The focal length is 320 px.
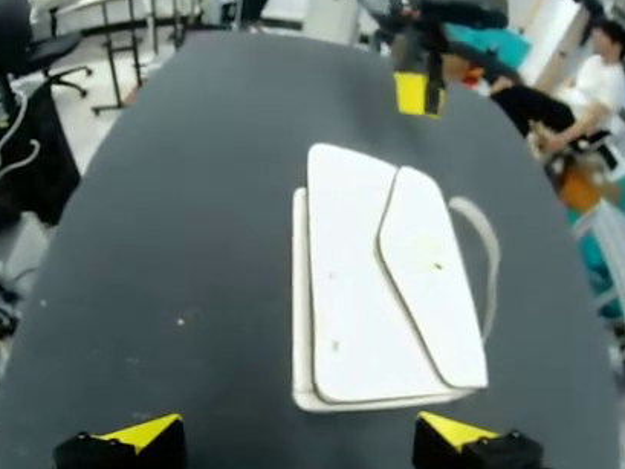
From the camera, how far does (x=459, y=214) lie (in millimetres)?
352

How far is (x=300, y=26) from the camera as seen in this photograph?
7.944 feet

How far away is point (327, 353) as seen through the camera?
0.166 metres

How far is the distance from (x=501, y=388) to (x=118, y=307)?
1.090 feet

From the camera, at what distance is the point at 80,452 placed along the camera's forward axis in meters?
0.054

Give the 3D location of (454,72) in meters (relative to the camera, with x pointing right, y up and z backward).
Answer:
(1.289, 1.556, -2.540)

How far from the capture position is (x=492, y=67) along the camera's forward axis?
1.115m

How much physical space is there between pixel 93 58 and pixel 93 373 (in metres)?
2.895

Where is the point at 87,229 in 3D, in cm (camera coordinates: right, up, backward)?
(-19.9, 1.4, -24.2)

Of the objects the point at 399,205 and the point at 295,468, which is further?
the point at 399,205

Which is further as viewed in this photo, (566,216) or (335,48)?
(335,48)

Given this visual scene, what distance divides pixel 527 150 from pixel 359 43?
239.7 cm

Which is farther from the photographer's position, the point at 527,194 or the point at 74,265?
the point at 527,194

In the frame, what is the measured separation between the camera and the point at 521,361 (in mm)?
256

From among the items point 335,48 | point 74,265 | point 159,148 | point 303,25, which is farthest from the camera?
point 303,25

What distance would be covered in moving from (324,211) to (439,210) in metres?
0.110

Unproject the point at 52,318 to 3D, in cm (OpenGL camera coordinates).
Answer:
(-20.3, -5.4, -18.8)

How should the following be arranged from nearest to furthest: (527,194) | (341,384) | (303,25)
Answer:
(341,384) → (527,194) → (303,25)

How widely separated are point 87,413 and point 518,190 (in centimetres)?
58.5

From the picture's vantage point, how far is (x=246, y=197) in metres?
0.295

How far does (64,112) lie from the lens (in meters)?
1.477

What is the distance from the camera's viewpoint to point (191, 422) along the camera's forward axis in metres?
0.173

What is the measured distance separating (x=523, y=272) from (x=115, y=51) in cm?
185.0
